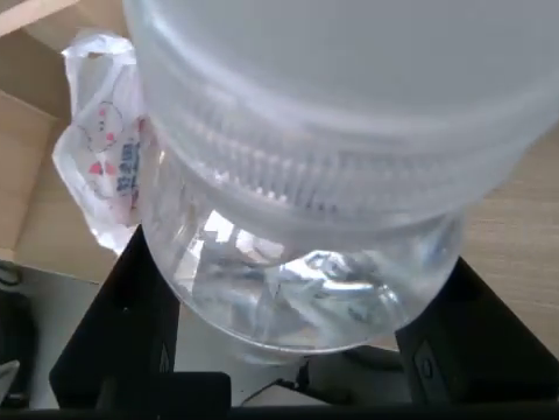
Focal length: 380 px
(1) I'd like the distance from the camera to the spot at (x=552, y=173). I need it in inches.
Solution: 15.9 in.
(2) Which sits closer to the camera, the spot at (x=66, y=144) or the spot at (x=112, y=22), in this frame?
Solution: The spot at (x=66, y=144).
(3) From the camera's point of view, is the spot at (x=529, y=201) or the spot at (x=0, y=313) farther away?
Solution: The spot at (x=0, y=313).
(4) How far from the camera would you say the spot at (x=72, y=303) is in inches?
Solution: 63.0 in.
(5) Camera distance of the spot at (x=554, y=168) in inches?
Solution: 15.9 in.
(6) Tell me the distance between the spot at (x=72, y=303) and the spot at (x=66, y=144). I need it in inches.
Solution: 49.5 in.
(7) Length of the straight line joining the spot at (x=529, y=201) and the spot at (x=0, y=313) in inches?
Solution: 81.3 in.
